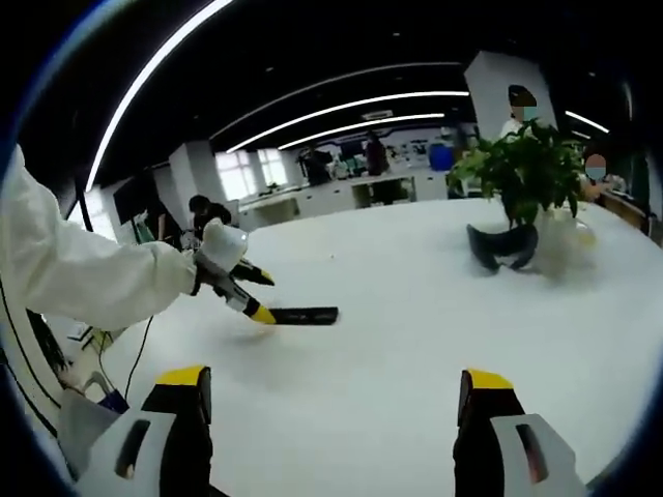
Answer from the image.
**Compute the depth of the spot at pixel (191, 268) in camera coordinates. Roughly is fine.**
0.28 m

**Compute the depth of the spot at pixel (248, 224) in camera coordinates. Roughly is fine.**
2.93 m

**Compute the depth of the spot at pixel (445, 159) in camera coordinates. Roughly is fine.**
2.23 m

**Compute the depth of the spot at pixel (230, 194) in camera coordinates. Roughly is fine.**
4.11 m

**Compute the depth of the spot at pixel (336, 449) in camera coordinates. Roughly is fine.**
0.17 m

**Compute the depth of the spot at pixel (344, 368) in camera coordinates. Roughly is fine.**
0.27 m

